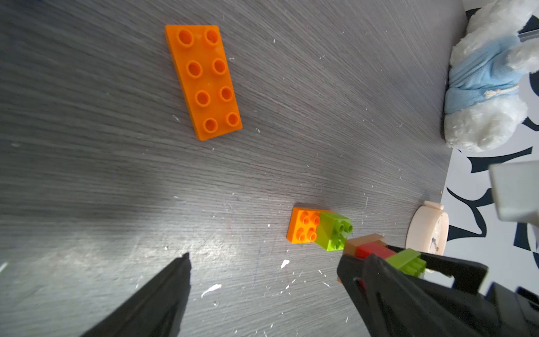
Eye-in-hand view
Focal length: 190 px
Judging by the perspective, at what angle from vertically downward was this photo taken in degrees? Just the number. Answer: 36
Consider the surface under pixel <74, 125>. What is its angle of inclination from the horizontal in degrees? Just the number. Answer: 0
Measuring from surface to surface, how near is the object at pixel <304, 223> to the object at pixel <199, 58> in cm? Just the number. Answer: 9.7
